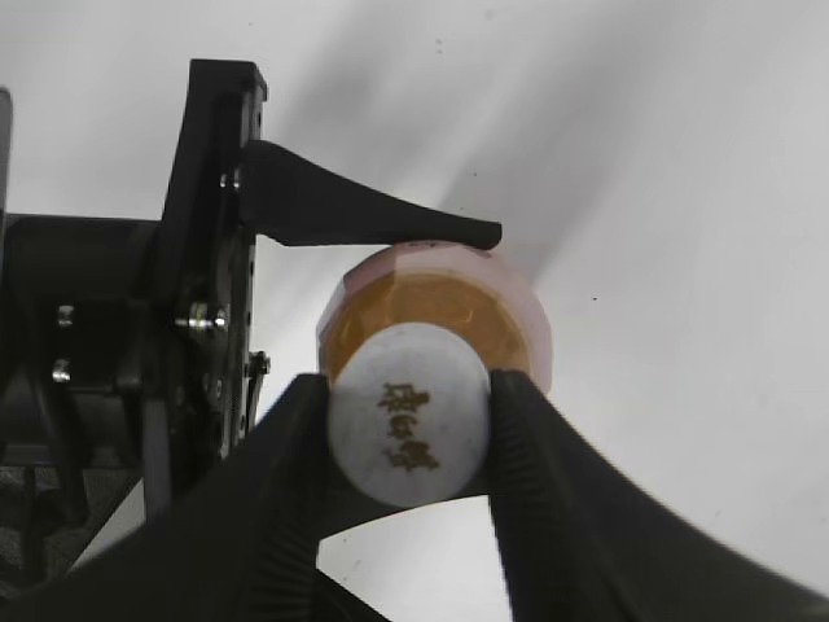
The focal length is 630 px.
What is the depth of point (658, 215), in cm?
31.5
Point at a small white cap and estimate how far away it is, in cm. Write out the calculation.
Location: (409, 395)
Edges: (408, 323), (408, 507)
Size in the image = 507 − 323 = 184 px
Real size ≈ 3.2 cm
Distance = focal length × real size / size in the image = 630 × 3.2 / 184 = 11.0 cm
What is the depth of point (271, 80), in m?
0.330
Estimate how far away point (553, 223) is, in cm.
32.1
